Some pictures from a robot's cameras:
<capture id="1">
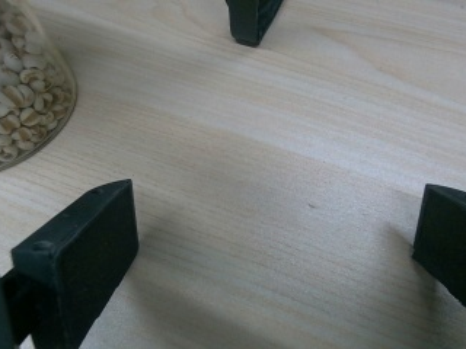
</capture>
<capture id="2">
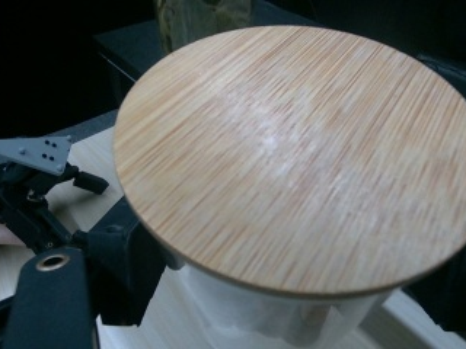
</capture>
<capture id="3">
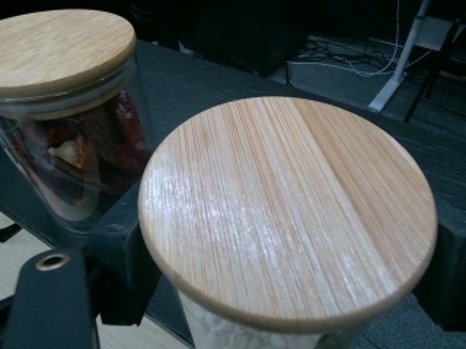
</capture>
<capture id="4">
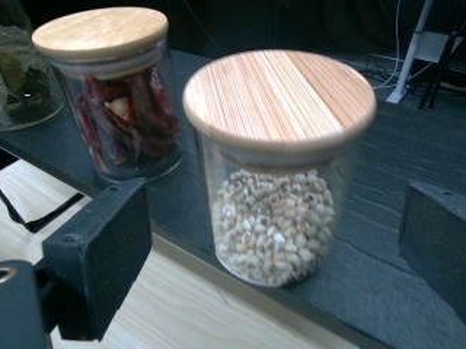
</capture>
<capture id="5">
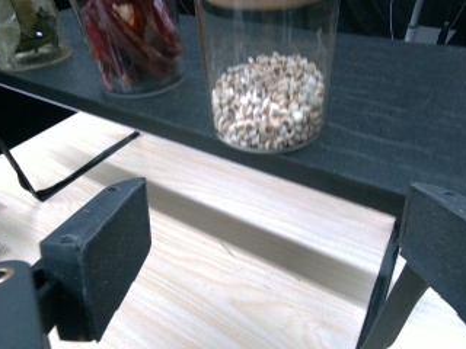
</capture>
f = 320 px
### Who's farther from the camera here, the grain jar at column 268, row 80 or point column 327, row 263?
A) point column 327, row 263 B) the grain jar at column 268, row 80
A

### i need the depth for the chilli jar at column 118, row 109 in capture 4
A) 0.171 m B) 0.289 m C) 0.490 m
A

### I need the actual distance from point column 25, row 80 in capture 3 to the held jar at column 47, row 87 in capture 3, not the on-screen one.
0.007 m

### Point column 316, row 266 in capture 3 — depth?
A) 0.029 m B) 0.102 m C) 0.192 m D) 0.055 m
D

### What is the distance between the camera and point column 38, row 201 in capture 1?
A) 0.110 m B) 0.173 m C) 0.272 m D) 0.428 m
A

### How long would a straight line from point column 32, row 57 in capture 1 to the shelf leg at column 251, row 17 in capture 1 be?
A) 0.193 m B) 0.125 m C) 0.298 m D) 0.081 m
D

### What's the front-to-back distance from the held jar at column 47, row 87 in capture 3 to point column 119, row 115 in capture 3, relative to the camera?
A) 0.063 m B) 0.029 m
B

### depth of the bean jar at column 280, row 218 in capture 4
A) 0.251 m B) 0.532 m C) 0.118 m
C

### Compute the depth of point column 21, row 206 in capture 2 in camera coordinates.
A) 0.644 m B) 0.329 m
B

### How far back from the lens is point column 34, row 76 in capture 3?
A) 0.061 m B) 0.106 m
B

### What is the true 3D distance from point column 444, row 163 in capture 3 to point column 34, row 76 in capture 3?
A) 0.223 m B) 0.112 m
A

